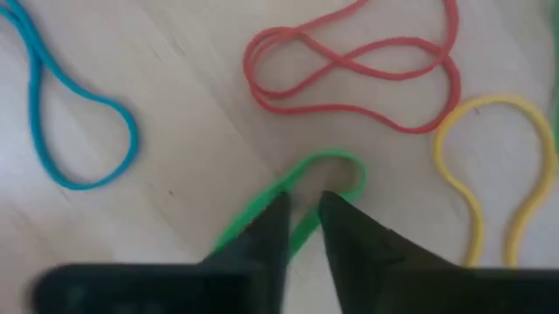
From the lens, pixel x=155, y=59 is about 3 inches away.
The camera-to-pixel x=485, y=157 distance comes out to 3 inches.
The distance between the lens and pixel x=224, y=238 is 3 inches.
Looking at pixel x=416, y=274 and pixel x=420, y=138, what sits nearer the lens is pixel x=416, y=274.
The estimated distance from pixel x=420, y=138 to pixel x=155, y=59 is 3 inches.
